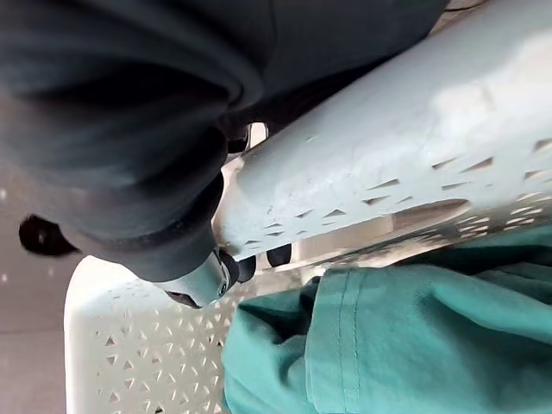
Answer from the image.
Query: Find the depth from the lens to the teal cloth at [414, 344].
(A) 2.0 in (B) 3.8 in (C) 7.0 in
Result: B
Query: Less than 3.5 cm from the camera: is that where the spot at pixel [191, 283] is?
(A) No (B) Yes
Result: A
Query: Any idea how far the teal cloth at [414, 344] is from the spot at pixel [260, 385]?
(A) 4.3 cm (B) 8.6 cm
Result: B
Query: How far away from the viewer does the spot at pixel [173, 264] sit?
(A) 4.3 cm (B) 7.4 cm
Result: B
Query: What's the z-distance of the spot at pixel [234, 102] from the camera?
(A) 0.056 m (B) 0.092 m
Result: A
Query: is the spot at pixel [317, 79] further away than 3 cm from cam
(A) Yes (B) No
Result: A
